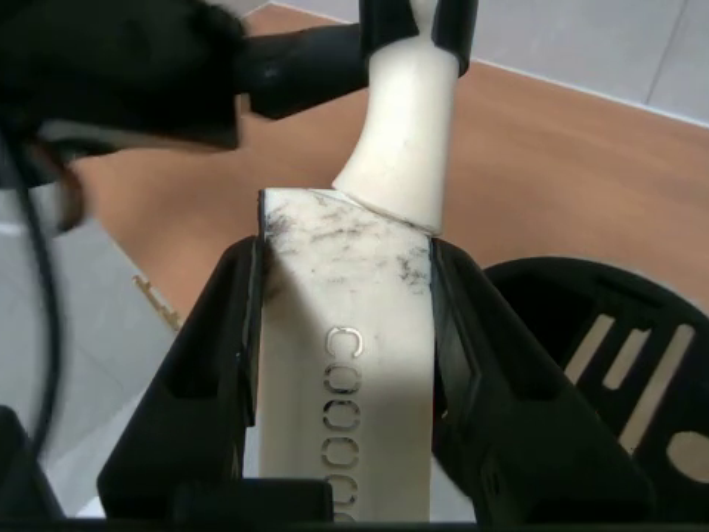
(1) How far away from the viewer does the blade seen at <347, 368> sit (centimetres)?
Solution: 12.4 centimetres
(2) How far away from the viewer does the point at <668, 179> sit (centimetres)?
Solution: 58.7 centimetres
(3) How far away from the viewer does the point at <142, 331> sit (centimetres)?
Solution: 126.1 centimetres
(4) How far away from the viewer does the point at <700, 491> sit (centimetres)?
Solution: 20.0 centimetres
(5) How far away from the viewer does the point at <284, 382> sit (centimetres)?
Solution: 12.3 centimetres
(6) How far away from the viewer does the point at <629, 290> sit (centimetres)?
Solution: 25.4 centimetres
